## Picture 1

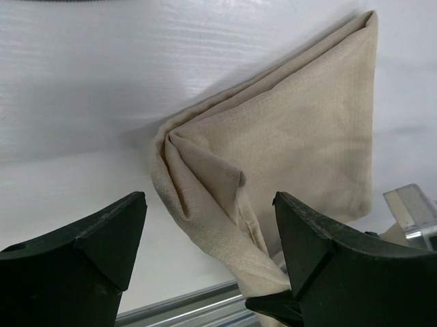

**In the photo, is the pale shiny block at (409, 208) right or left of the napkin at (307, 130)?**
right

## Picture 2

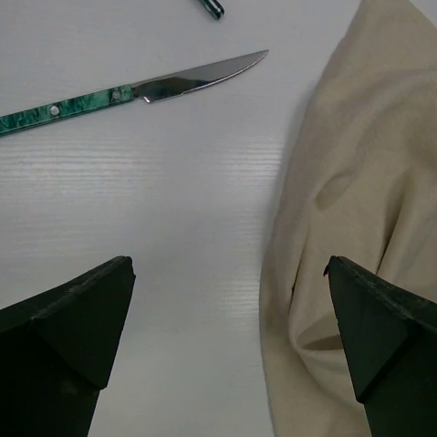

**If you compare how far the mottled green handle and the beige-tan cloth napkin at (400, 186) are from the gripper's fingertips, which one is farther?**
the beige-tan cloth napkin

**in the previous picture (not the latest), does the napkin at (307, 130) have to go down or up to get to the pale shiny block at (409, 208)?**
down

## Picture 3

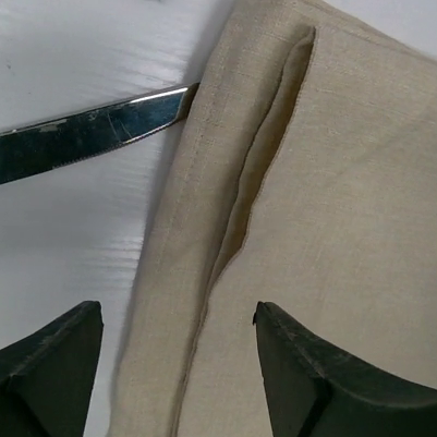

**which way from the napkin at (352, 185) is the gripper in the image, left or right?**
left

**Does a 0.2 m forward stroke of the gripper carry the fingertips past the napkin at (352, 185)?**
yes

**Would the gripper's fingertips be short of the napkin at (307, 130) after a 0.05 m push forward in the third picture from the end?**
yes

